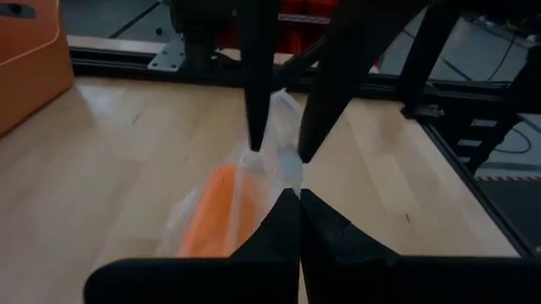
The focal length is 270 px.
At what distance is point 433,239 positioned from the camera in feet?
0.872

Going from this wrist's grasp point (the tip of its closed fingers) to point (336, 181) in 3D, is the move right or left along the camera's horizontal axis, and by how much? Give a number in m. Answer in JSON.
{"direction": "right", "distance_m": 0.064}

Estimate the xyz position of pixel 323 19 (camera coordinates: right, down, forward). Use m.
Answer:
(0.299, -0.787, 1.593)

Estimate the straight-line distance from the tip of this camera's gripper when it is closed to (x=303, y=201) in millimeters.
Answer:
19

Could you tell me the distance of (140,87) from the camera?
1.433 feet

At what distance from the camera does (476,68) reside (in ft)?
9.755

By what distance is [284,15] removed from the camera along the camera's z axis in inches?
62.56

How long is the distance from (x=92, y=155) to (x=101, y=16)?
340.6 cm

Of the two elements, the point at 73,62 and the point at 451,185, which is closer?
the point at 451,185

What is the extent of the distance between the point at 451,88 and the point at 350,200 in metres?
0.378

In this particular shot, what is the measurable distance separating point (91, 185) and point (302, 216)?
0.894 ft

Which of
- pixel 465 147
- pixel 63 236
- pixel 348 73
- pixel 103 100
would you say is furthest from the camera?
pixel 465 147

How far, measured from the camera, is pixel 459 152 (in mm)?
549

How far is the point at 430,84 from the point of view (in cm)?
50.3

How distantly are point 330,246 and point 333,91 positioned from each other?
0.052 m

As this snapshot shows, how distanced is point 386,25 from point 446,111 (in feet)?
1.651

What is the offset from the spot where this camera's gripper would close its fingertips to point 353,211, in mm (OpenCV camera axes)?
(74, 40, 173)

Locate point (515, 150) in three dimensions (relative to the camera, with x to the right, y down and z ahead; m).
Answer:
(1.681, -0.024, 1.872)

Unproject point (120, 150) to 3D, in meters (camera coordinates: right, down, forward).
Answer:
(-0.177, -0.004, 0.318)

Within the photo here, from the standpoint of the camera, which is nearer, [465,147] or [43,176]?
[43,176]

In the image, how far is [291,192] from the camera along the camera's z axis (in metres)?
0.101

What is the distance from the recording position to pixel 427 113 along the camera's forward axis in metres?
0.445

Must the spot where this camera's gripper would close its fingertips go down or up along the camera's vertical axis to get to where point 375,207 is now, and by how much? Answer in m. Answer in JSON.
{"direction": "down", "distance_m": 0.037}

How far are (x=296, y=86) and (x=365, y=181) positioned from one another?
0.219 m

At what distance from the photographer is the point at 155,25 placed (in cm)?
284.4

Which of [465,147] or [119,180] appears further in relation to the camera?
[465,147]

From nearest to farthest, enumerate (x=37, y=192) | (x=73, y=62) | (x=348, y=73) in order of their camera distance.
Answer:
(x=348, y=73) < (x=37, y=192) < (x=73, y=62)
